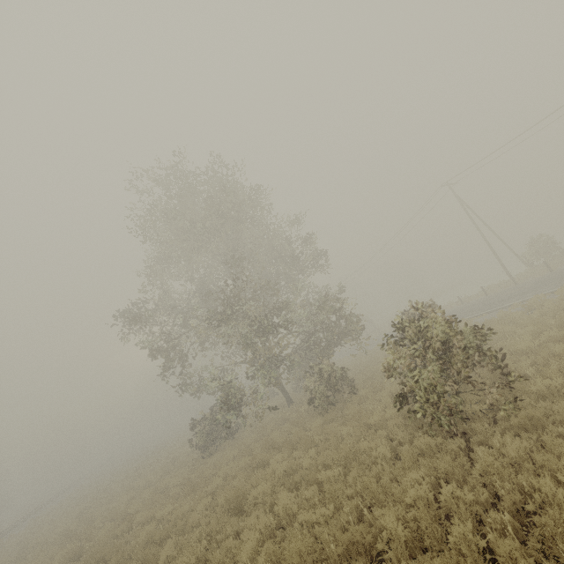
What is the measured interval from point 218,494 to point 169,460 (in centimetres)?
1583

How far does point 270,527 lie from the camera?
6957 millimetres

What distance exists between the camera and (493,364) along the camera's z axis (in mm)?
7719

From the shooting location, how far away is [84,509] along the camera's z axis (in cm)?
2088

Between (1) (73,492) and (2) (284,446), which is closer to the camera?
(2) (284,446)

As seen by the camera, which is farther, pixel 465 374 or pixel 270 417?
pixel 270 417

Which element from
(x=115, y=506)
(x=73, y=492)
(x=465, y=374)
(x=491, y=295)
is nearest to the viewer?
(x=465, y=374)

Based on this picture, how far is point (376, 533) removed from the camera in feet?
17.4

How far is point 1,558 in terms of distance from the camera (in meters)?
18.7

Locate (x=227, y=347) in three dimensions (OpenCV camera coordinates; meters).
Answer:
(-4.59, 5.56, 23.88)

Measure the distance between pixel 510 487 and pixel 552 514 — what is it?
994 millimetres

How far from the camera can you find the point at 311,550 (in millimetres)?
5246

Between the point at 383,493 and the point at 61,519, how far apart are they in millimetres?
27952

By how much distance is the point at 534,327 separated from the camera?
1066cm

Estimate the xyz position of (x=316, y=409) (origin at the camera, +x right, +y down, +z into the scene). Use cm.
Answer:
(184, 671, 1487)

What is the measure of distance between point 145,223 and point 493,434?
20870mm

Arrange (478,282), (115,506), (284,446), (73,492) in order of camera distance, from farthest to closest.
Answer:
(478,282)
(73,492)
(115,506)
(284,446)

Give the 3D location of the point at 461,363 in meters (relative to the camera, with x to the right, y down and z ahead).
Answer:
(4.83, 2.20, 7.60)

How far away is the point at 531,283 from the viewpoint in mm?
20203

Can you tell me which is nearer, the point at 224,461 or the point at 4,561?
the point at 224,461
